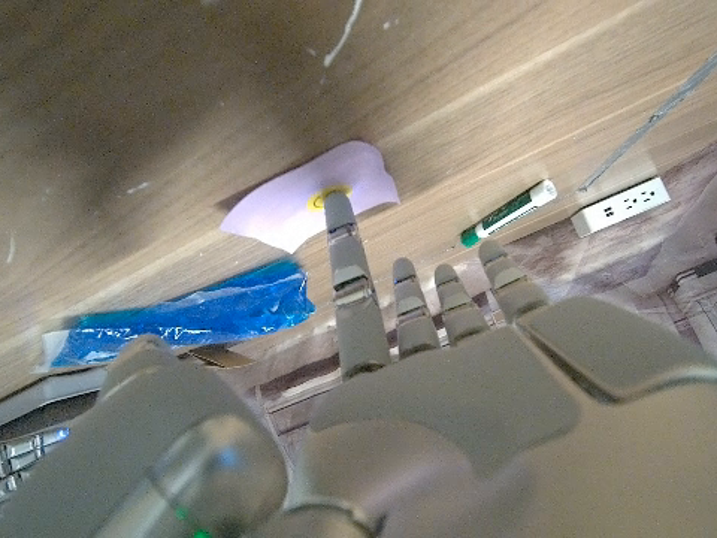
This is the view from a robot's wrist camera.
Q: Looking at this photo, is the point at (154, 53) farther from the camera than the point at (447, 79)?
A: no
Q: Looking at this photo, is the point at (705, 281) farther from the camera than the point at (684, 99)?
A: yes
Q: Looking at this photo, is the point at (91, 168) farther from the camera than the point at (154, 281)?
A: no
Q: Report the depth value at the point at (495, 84). A rough figure will do. Spell it out.
A: one hundred twenty-nine millimetres
